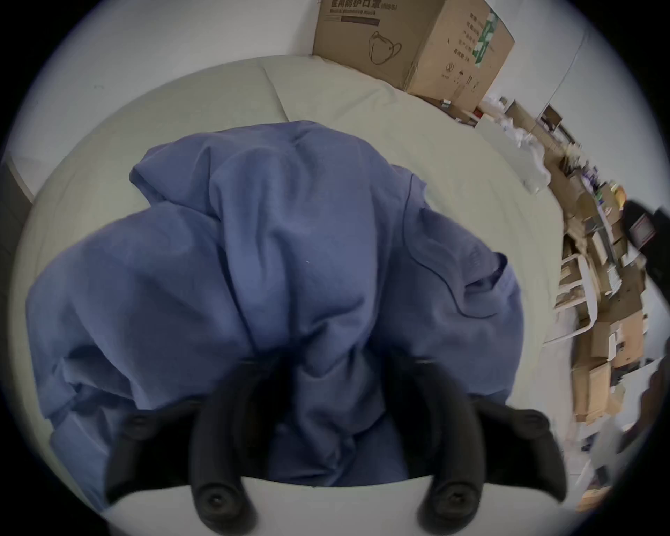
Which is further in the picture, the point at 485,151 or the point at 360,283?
the point at 485,151

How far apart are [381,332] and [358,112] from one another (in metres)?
0.303

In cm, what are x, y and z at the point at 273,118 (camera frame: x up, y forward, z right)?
(19.3, 19.9, -7.9)

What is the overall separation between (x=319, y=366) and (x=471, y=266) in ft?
0.456

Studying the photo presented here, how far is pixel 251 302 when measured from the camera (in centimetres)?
11.1

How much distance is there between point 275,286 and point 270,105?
276 mm

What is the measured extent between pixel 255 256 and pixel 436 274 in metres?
0.127

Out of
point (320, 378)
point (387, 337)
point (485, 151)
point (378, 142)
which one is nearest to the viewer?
point (320, 378)

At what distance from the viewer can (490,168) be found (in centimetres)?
28.1

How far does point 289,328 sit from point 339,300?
3.6 centimetres

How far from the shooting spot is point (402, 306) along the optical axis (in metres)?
0.131

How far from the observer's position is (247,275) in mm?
110

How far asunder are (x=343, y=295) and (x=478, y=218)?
204mm

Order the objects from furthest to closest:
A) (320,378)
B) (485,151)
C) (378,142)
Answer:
(485,151)
(378,142)
(320,378)

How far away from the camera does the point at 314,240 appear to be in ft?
0.362

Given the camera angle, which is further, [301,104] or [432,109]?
[432,109]

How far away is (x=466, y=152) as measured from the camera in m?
0.278

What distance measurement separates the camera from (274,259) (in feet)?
0.366

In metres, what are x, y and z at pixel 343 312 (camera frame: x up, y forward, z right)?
(-0.026, 0.114, 0.005)

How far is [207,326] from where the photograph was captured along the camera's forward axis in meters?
0.110

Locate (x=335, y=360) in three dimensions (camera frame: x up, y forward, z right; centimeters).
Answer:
(-5.2, 10.6, 0.0)

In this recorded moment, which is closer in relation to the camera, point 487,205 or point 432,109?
point 487,205

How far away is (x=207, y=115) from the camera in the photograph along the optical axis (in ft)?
0.636
